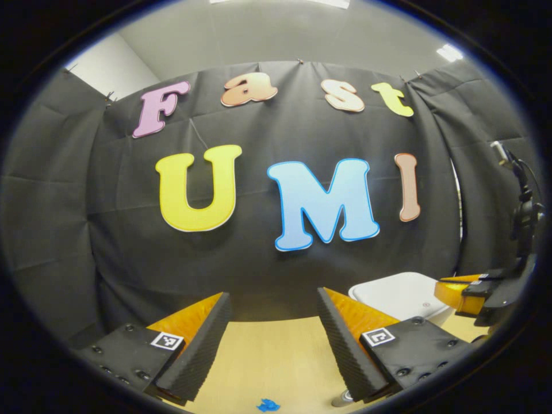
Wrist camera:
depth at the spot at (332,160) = 54.1 cm
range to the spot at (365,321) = 8.2 cm
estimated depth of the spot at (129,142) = 54.2 cm
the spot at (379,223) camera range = 51.6 cm
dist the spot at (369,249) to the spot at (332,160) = 34.4 cm
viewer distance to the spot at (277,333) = 47.4 cm
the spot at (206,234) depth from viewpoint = 53.8 cm
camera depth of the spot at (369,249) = 53.2 cm
